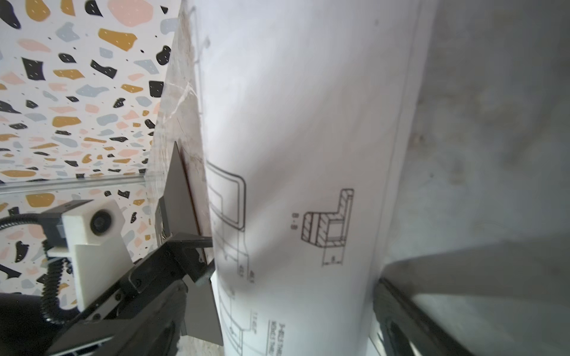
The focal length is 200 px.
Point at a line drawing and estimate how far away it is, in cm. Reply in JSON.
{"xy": [325, 225], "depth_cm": 8.8}
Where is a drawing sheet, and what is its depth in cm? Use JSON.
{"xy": [268, 53], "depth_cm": 6.0}
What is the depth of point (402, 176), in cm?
8.4
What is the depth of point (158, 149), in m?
0.53
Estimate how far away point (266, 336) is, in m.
0.10
